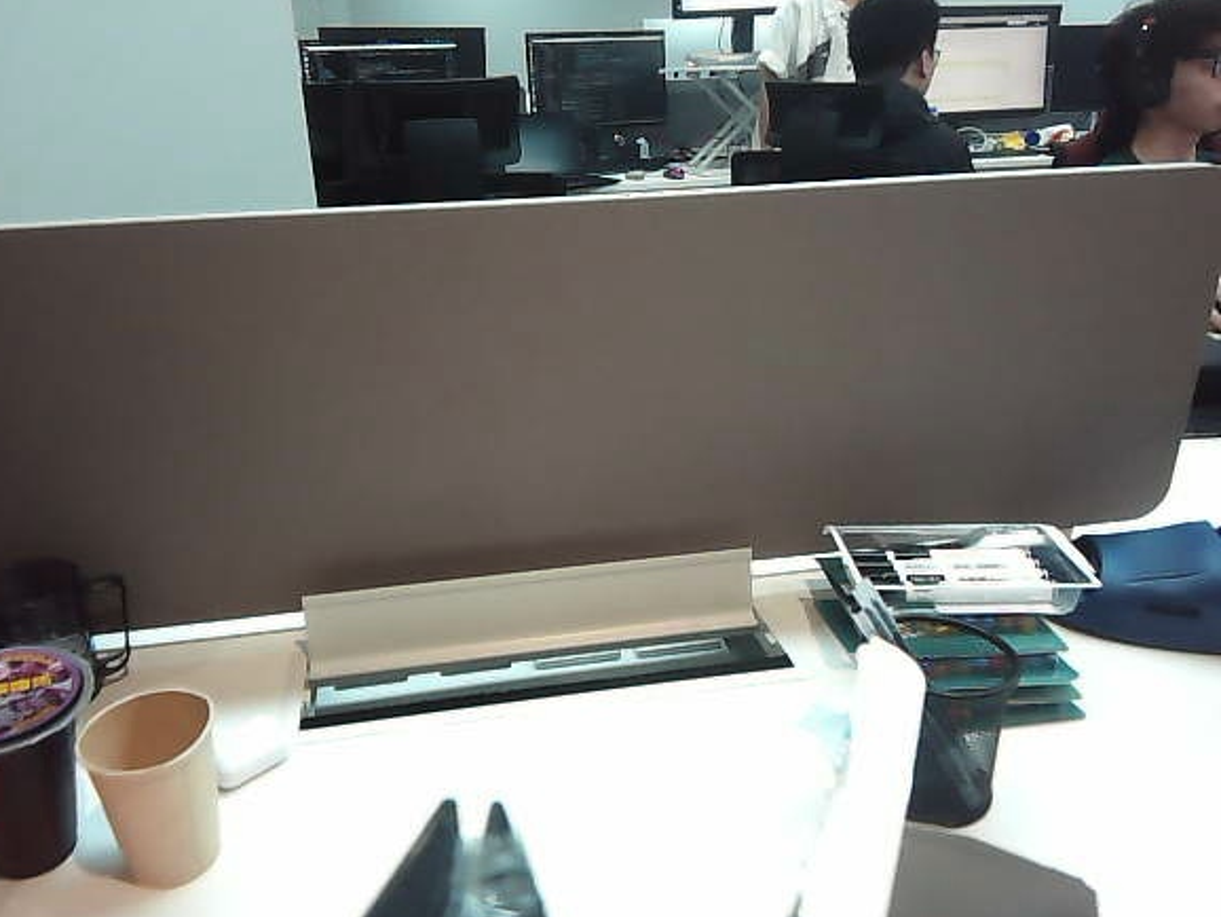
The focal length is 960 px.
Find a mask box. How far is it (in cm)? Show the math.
Location: (860, 791)
Opposite edges: (840, 785), (910, 802)
Span in the image = √((910 - 840)² + (802 - 785)²) = 72 px
Real span ≈ 2.0 cm
Depth = focal length × real span / span in the image = 960 × 2.0 / 72 = 26.7 cm
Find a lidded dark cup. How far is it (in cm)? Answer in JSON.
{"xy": [7, 755], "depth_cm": 51.2}
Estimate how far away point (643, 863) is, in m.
0.564
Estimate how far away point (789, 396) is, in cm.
78.7
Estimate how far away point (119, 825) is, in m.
0.537
